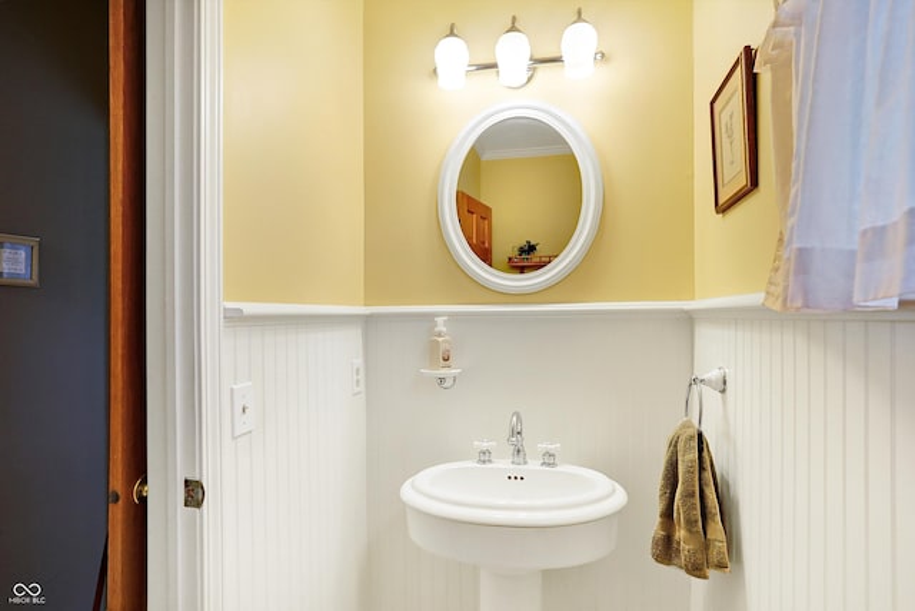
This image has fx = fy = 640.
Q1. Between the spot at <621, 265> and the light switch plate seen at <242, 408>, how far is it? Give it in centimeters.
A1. 125.9cm

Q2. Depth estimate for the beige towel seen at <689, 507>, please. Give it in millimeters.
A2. 1606mm

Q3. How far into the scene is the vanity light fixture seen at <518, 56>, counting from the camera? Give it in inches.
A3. 82.2in

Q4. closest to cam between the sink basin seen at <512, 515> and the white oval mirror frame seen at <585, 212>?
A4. the sink basin

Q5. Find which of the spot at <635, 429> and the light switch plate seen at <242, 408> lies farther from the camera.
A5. the spot at <635, 429>

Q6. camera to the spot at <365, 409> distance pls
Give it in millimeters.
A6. 2253mm

